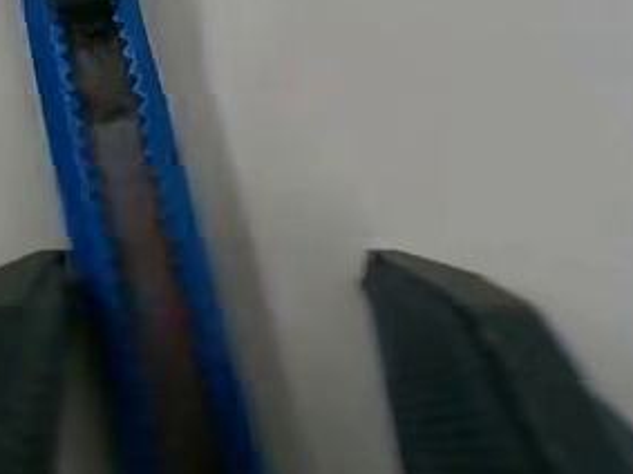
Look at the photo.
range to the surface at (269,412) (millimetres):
98
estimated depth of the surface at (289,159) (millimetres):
114
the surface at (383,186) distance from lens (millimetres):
114
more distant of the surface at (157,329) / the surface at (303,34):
surface at (303,34)
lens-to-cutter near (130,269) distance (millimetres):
101
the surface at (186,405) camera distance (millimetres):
97
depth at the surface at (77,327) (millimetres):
101
